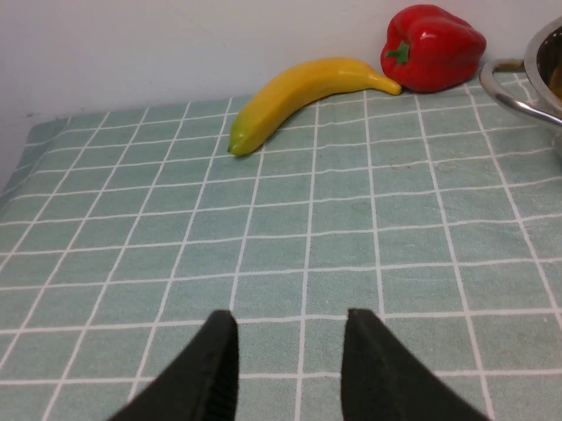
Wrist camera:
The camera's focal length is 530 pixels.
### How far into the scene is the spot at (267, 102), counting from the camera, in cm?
about 47.3 cm

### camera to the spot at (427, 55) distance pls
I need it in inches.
about 18.3 in

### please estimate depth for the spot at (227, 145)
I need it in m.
about 0.485 m

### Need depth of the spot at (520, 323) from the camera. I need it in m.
about 0.283 m

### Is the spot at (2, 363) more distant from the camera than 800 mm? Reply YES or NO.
NO

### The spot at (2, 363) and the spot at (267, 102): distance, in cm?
about 29.0 cm

